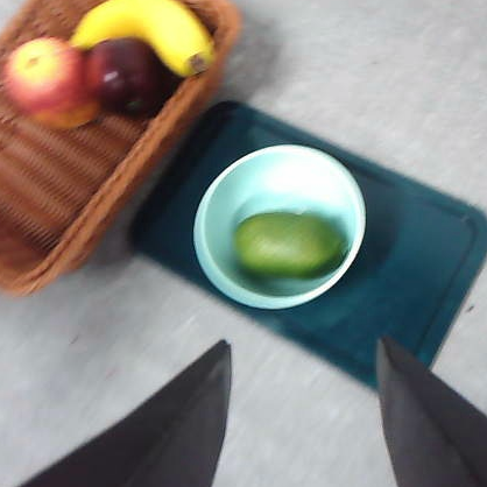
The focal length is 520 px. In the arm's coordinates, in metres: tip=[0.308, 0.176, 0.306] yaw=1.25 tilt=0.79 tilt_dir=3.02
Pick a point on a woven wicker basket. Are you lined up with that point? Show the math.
Woven wicker basket: pixel (23, 173)
Spot straight below the gripper: (375, 422)
Offset right in the image: about -0.300 m
Offset up in the image: about 0.209 m
Image right, in the arm's axes = (cos(yaw), sin(yaw)) = (cos(1.25), sin(1.25)) = (0.315, 0.949)
Image up, in the arm's axes = (-sin(yaw), cos(yaw)) = (-0.949, 0.315)
Move = offset right * image right + offset up * image up = -0.300 * (0.315, 0.949) + 0.209 * (-0.949, 0.315) = (-0.293, -0.219) m
Target = tip + move = (0.308, 0.176) + (-0.293, -0.219) = (0.015, -0.043) m
Length of the move = sqrt((-0.293)^2 + (-0.219)^2) = 0.366 m
Lined up (within 0.02 m)? 0.366 >= 0.02, so no
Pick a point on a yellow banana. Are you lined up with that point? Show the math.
Yellow banana: pixel (146, 26)
Spot straight below the gripper: (375, 422)
Offset right in the image: about -0.163 m
Offset up in the image: about 0.295 m
Image right, in the arm's axes = (cos(yaw), sin(yaw)) = (cos(1.25), sin(1.25)) = (0.315, 0.949)
Image up, in the arm's axes = (-sin(yaw), cos(yaw)) = (-0.949, 0.315)
Move = offset right * image right + offset up * image up = -0.163 * (0.315, 0.949) + 0.295 * (-0.949, 0.315) = (-0.331, -0.062) m
Target = tip + move = (0.308, 0.176) + (-0.331, -0.062) = (-0.023, 0.114) m
Length of the move = sqrt((-0.331)^2 + (-0.062)^2) = 0.337 m
Lined up (within 0.02 m)? 0.337 >= 0.02, so no
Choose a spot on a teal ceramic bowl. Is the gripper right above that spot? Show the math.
Teal ceramic bowl: pixel (226, 203)
Spot straight below the gripper: (375, 422)
Offset right in the image: about -0.101 m
Offset up in the image: about 0.153 m
Image right, in the arm's axes = (cos(yaw), sin(yaw)) = (cos(1.25), sin(1.25)) = (0.315, 0.949)
Image up, in the arm's axes = (-sin(yaw), cos(yaw)) = (-0.949, 0.315)
Move = offset right * image right + offset up * image up = -0.101 * (0.315, 0.949) + 0.153 * (-0.949, 0.315) = (-0.177, -0.048) m
Target = tip + move = (0.308, 0.176) + (-0.177, -0.048) = (0.131, 0.128) m
Length of the move = sqrt((-0.177)^2 + (-0.048)^2) = 0.183 m
Lined up (within 0.02 m)? 0.183 >= 0.02, so no
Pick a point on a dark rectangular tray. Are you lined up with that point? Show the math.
Dark rectangular tray: pixel (421, 268)
Spot straight below the gripper: (375, 422)
Offset right in the image: about 0.040 m
Offset up in the image: about 0.110 m
Image right, in the arm's axes = (cos(yaw), sin(yaw)) = (cos(1.25), sin(1.25)) = (0.315, 0.949)
Image up, in the arm's axes = (-sin(yaw), cos(yaw)) = (-0.949, 0.315)
Move = offset right * image right + offset up * image up = 0.040 * (0.315, 0.949) + 0.110 * (-0.949, 0.315) = (-0.092, 0.073) m
Target = tip + move = (0.308, 0.176) + (-0.092, 0.073) = (0.216, 0.249) m
Length of the move = sqrt((-0.092)^2 + 0.073^2) = 0.117 m
Lined up (within 0.02 m)? 0.117 >= 0.02, so no
